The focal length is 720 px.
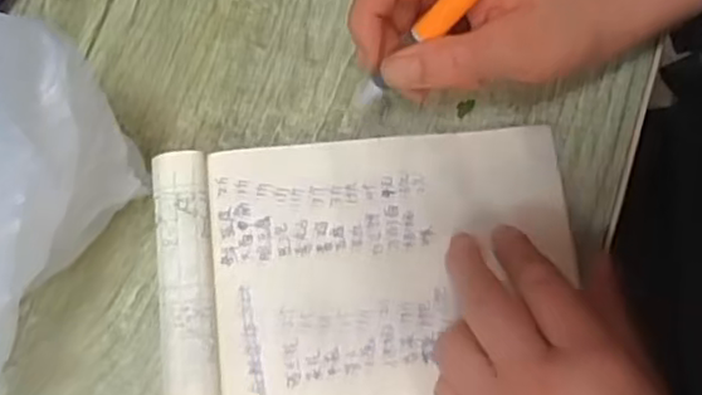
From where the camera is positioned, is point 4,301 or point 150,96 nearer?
point 4,301

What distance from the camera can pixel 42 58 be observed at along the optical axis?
274 millimetres

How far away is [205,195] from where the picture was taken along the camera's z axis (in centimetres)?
34.8

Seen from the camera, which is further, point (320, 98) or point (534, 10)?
point (320, 98)

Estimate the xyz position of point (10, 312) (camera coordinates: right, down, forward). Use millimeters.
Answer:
(-128, 43, 278)

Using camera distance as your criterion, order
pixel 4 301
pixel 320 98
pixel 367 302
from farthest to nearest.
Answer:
pixel 320 98, pixel 367 302, pixel 4 301

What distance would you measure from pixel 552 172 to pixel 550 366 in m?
0.112

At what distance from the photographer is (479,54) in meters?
0.310

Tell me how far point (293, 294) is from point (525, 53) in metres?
0.154

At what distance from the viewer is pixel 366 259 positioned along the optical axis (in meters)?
0.354

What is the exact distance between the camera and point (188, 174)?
349 mm

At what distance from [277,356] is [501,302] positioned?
10.7 cm

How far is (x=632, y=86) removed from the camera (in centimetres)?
37.7

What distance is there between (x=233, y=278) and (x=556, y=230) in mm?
159

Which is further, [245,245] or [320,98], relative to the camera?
[320,98]

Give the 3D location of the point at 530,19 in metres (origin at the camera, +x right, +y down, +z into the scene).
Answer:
(0.079, -0.079, 0.312)

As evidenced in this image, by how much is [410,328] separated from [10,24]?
0.214m

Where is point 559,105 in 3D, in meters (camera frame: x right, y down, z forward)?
(0.111, -0.049, 0.377)

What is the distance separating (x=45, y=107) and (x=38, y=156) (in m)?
0.020

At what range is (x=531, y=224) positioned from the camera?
0.355 meters

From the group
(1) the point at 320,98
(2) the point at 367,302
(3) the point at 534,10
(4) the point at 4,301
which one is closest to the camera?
(4) the point at 4,301

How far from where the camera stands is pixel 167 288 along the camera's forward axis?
1.109ft

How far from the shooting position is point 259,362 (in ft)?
1.107
